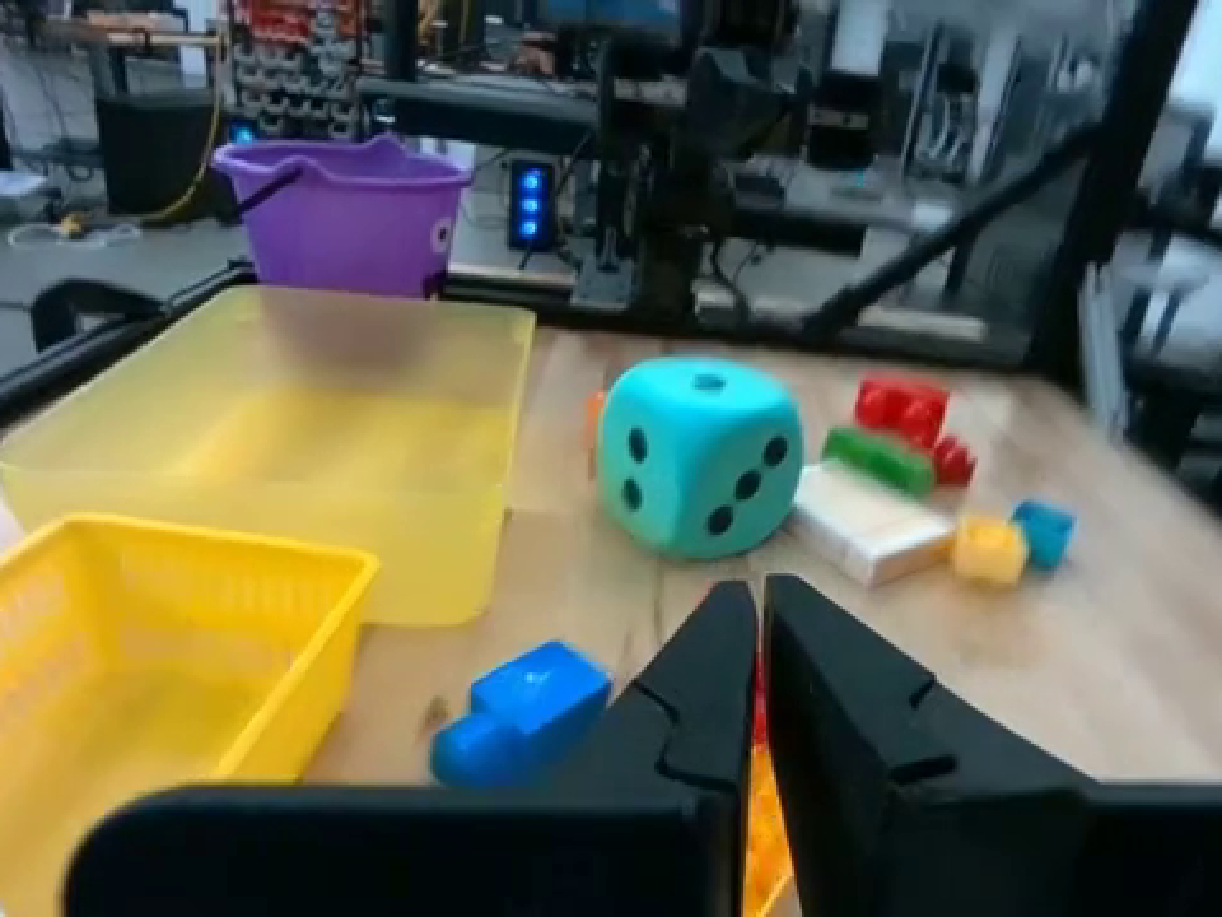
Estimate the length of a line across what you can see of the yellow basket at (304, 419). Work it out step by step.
Physical span ≈ 20.7 cm
Edge pixels: (60, 404), (505, 475)
Span in the image = √((505 − 60)² + (475 − 404)²) = 451 px
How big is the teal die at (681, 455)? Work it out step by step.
Physical span ≈ 10.3 cm
Edge pixels: (599, 443), (798, 472)
Span in the image = √((798 − 599)² + (472 − 443)²) = 201 px
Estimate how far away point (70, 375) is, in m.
0.495
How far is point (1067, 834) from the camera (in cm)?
3.6
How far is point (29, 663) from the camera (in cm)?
26.7
